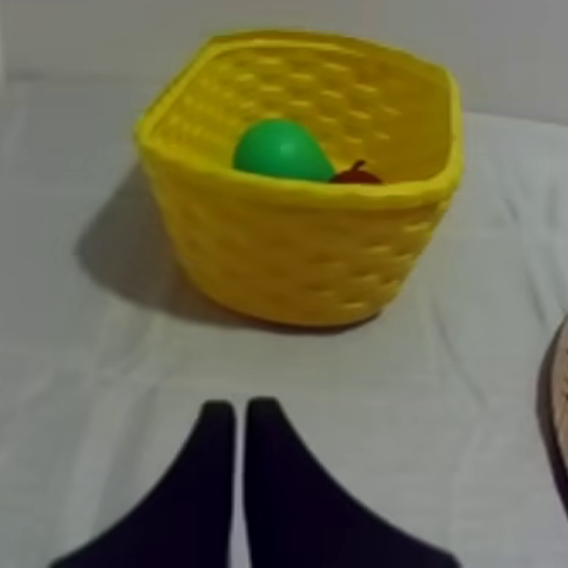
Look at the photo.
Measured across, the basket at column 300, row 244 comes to 170 mm.
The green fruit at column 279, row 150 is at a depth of 427 mm.
